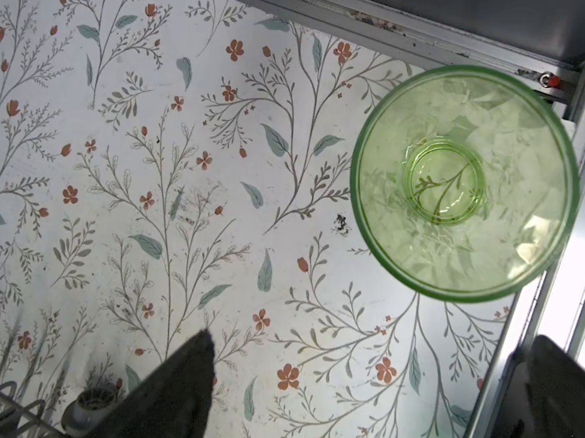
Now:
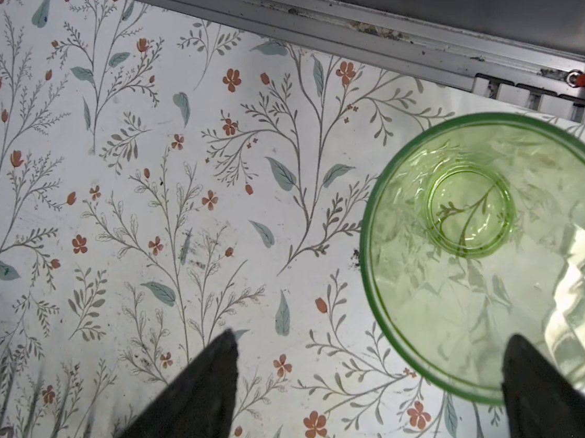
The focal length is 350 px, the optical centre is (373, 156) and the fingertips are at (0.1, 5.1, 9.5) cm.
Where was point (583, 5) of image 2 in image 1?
[557, 11]
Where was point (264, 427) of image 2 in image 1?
[239, 377]
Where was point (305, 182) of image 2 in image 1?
[296, 149]
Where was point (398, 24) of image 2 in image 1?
[393, 16]
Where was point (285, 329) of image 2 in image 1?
[266, 285]
